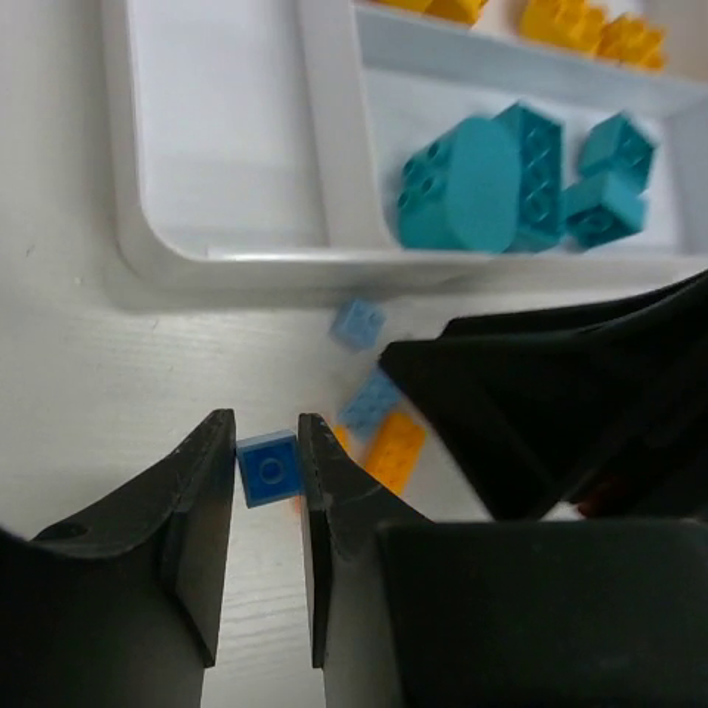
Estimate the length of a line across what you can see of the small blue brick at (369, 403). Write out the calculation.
Physical span ≈ 1.5 cm
Edges: (357, 393), (384, 416)
Span in the image = √((384 − 357)² + (416 − 393)²) = 35 px
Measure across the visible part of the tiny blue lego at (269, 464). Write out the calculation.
Physical span ≈ 1.7 cm
Edges: (264, 436), (277, 501)
Span in the image = √((277 − 264)² + (501 − 436)²) = 66 px
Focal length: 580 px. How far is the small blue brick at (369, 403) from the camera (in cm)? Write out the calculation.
Depth = focal length × physical span ÷ span in the image = 580 × 1.5 ÷ 35 = 24.9 cm
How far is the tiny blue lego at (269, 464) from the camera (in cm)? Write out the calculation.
Depth = focal length × physical span ÷ span in the image = 580 × 1.7 ÷ 66 = 14.9 cm
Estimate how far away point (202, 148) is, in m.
0.22
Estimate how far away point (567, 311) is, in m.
0.21
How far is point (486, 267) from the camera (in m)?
0.24
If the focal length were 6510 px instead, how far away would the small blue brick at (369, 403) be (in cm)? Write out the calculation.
Depth = focal length × physical span ÷ span in the image = 6510 × 1.5 ÷ 35 = 279.0 cm
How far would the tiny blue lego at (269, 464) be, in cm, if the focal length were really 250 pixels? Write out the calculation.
Depth = focal length × physical span ÷ span in the image = 250 × 1.7 ÷ 66 = 6.4 cm
